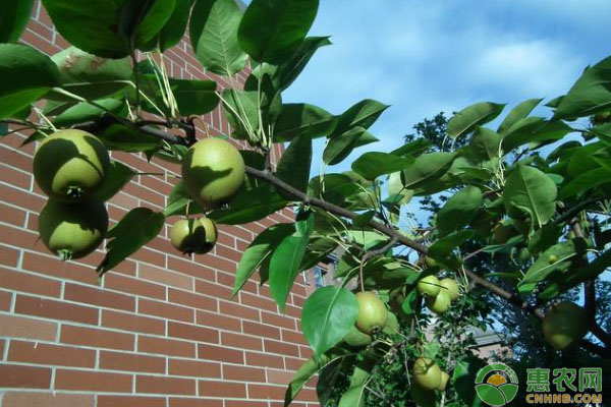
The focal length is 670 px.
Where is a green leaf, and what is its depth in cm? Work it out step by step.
Location: (288, 260)
Edge pixels: (274, 299), (311, 215)
Apparent span = sqrt((311 - 274)^2 + (299 - 215)^2) = 92 px
True span: about 9.3 cm
Distance = focal length * true span / apparent span = 670 * 9.3 / 92 = 67.7 cm
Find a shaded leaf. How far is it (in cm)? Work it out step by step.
Location: (328, 317)
Edge pixels: (314, 353), (342, 288)
Apparent span = sqrt((342 - 314)^2 + (353 - 288)^2) = 71 px
True span: about 7.1 cm
Distance = focal length * true span / apparent span = 670 * 7.1 / 71 = 67.0 cm
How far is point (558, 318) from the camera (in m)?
0.900
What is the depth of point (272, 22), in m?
0.767
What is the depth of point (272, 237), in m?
0.858
